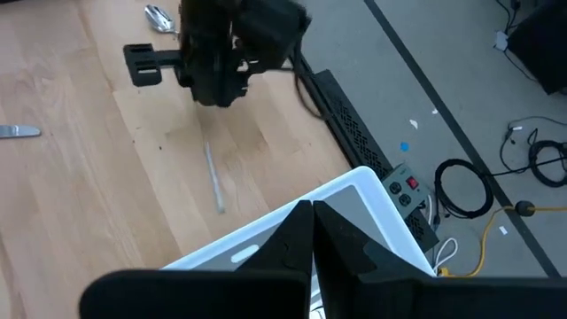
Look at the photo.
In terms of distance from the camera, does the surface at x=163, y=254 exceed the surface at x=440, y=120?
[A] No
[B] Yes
A
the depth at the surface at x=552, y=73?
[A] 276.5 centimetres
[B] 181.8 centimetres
B
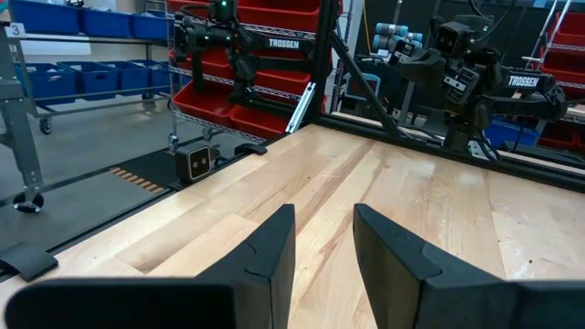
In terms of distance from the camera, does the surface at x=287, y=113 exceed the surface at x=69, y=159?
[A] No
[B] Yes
A
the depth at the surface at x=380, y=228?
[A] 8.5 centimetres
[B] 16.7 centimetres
A
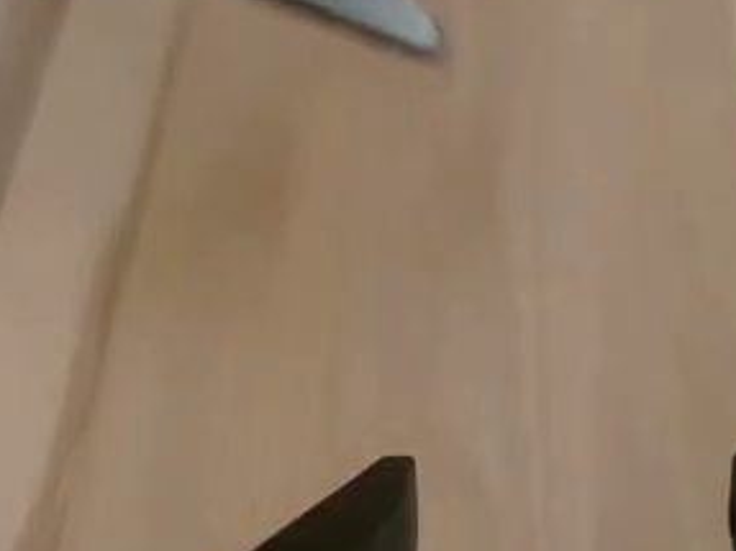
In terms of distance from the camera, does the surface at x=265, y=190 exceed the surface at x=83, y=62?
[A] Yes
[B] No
B
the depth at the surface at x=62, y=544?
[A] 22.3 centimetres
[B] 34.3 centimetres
A
